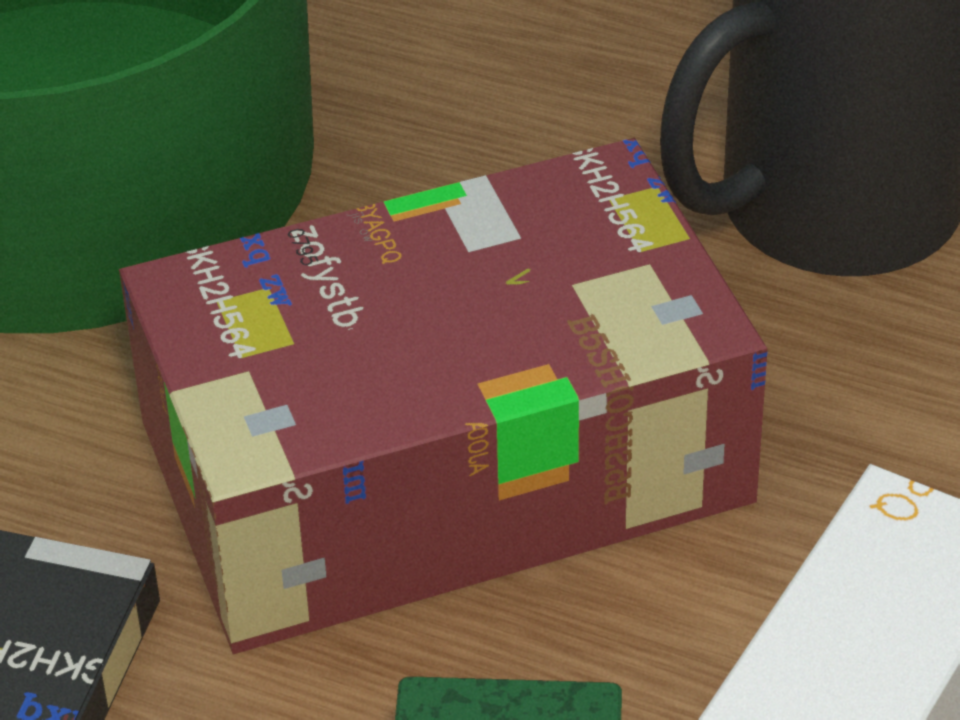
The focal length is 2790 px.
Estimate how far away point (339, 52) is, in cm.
95.4
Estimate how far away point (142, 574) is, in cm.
76.5
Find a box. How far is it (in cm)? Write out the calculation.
Location: (443, 390)
Edge pixels: (160, 466), (735, 299)
Span in the image = sqrt((735 - 160)**2 + (466 - 299)**2) = 599 px
Physical span ~ 17.1 cm
Distance = focal length * physical span / span in the image = 2790 * 17.1 / 599 = 79.6 cm
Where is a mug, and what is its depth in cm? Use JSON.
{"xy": [828, 130], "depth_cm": 83.0}
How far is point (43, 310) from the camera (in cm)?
85.1
